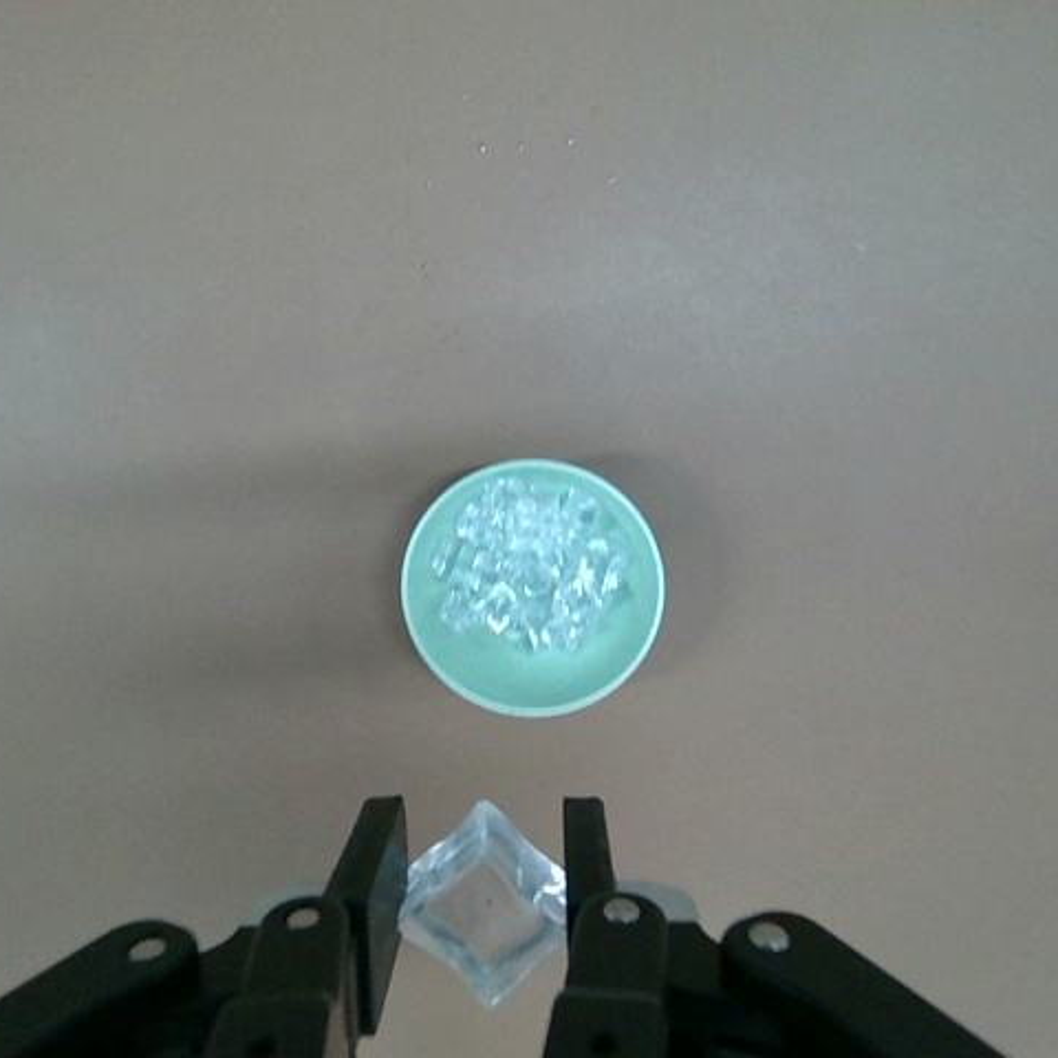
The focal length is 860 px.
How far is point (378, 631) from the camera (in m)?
0.500
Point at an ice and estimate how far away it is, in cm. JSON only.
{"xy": [486, 898], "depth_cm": 18.4}
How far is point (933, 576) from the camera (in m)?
0.484
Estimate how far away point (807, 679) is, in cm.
49.8
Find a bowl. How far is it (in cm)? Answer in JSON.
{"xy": [486, 671], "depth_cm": 47.0}
